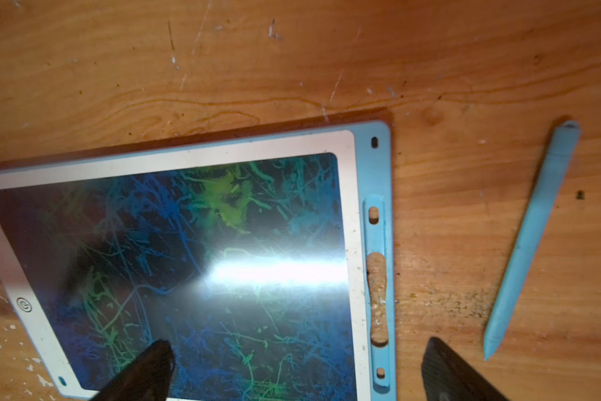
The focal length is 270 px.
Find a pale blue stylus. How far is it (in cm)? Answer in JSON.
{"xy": [566, 133], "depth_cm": 10.9}
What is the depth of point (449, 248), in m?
0.135
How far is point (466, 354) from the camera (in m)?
0.152
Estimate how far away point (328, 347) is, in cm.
16.5
